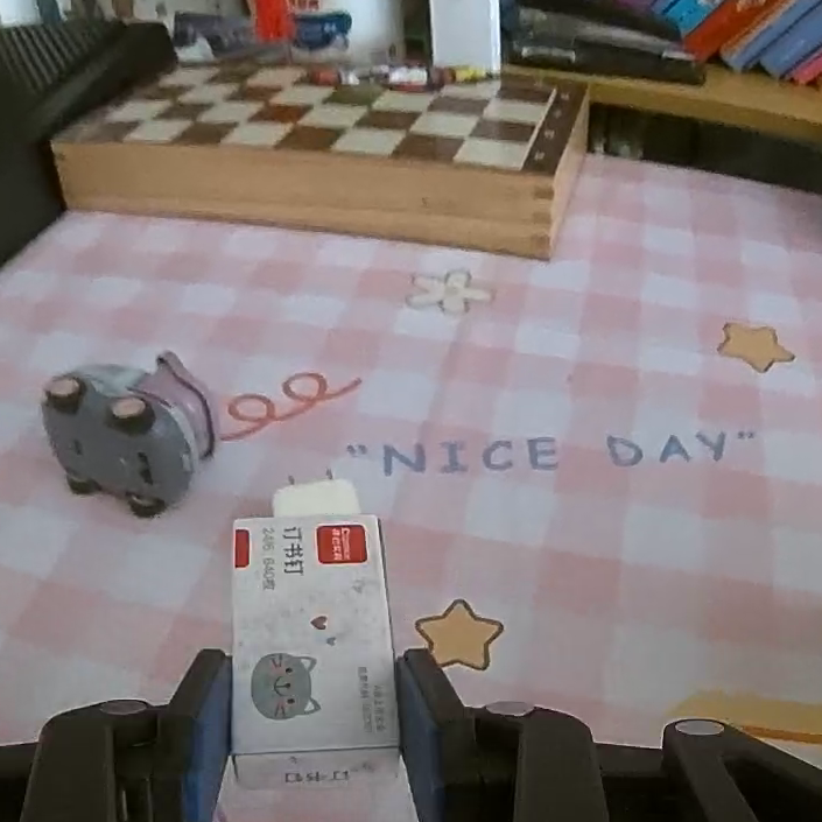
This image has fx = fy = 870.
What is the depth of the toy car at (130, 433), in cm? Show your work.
Real size ≈ 5.4 cm
Edges: (120, 365), (144, 517)
Apparent size = √((144 - 120)² + (517 - 365)²) = 154 px
Distance from the camera = focal length · real size / apparent size = 870 · 5.4 / 154 = 30.5 cm
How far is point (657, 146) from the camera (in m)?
0.492
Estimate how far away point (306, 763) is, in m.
0.113
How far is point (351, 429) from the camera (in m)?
0.321
